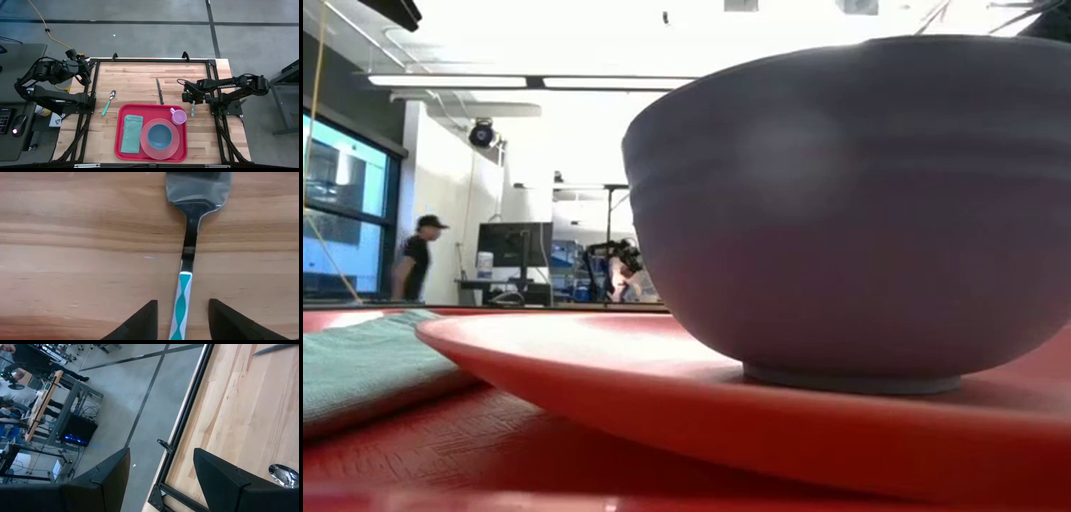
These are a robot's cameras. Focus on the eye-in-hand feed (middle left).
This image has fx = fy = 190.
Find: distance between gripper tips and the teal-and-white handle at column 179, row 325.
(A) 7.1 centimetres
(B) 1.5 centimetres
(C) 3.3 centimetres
(B)
